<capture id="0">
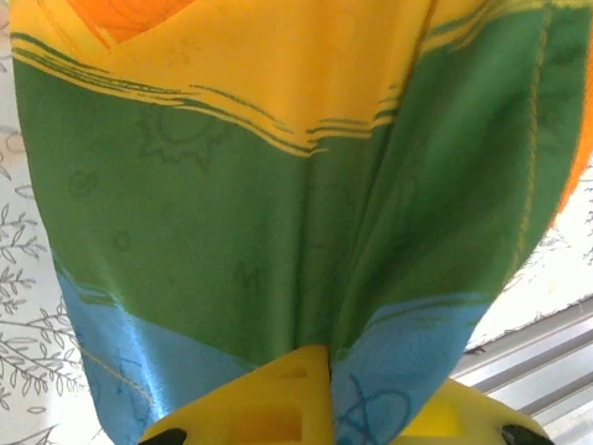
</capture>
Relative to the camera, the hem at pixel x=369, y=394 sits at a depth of sixty-five millimetres.
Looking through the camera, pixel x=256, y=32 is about one hundred seventy-five millimetres away.
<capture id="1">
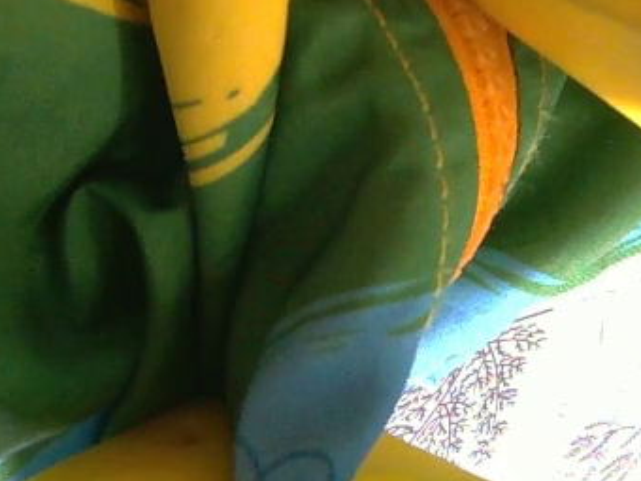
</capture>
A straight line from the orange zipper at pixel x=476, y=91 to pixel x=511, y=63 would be seven millimetres long.
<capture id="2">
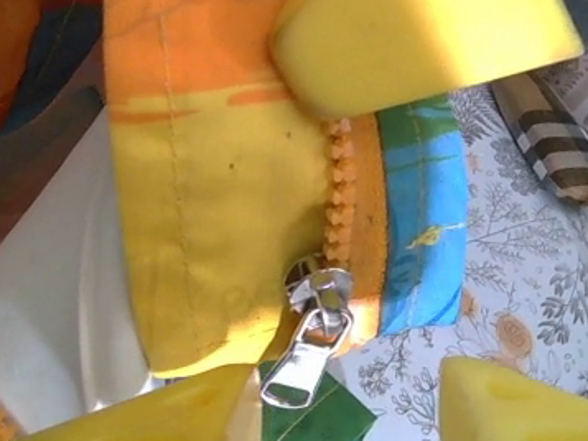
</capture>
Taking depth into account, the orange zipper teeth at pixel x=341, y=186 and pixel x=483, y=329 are three hundred nineteen millimetres apart.
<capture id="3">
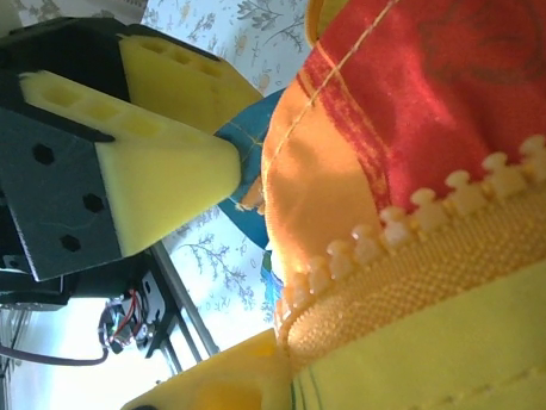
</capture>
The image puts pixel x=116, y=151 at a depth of one hundred seventeen millimetres.
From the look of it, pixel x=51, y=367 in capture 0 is one hundred ninety-four millimetres from the camera.
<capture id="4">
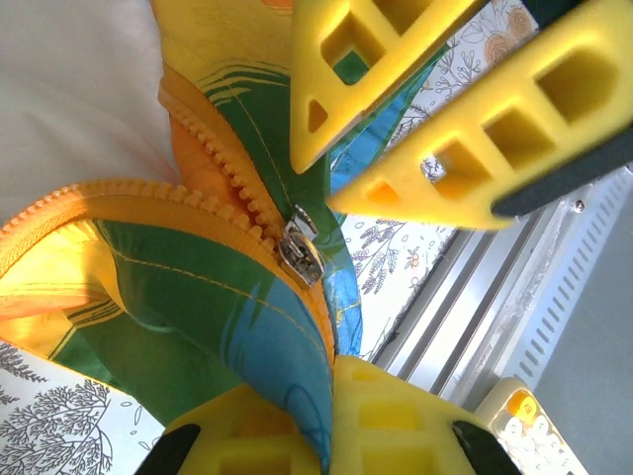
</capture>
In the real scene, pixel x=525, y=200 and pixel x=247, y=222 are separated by fifty-three millimetres, point to point.
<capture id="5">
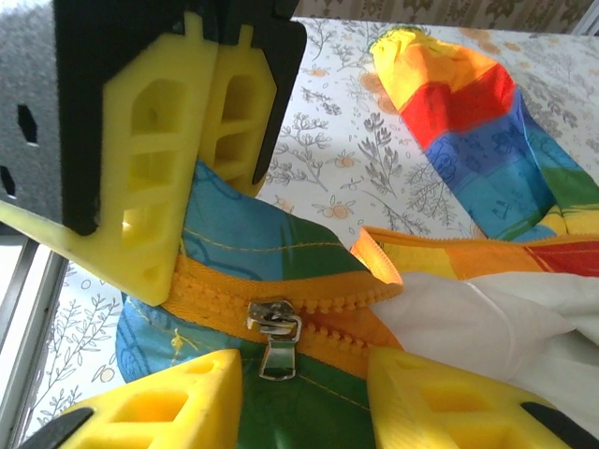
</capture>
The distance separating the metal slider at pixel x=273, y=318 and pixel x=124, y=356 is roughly forty-six millimetres.
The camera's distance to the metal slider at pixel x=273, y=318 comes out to eighty-three millimetres.
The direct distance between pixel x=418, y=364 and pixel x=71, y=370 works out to two hundred eight millimetres.
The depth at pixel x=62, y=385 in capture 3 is six hundred sixty-six millimetres.
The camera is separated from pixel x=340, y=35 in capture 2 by eighty-two millimetres.
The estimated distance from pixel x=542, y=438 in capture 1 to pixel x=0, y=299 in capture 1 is one hundred twenty-three millimetres.
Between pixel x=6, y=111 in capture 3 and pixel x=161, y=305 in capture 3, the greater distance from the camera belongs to pixel x=161, y=305 in capture 3.
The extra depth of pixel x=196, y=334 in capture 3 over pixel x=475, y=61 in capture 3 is three hundred thirty-eight millimetres.
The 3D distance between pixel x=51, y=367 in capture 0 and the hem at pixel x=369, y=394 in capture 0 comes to one hundred sixty-eight millimetres.
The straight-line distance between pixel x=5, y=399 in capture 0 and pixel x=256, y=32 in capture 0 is one hundred sixty-five millimetres.
